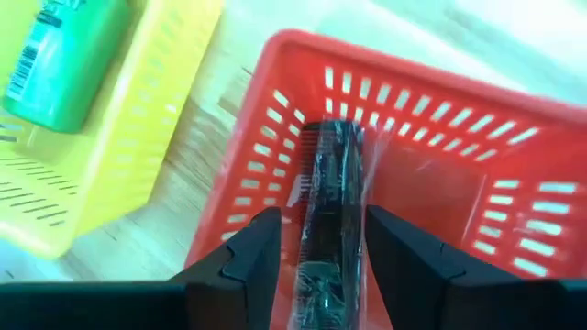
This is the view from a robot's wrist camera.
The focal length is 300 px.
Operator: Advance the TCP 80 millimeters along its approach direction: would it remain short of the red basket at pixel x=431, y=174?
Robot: no
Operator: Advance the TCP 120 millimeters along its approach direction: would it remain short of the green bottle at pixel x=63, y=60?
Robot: no
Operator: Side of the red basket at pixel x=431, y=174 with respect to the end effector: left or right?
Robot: right
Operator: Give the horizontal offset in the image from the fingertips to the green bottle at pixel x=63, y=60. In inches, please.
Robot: left 5.2
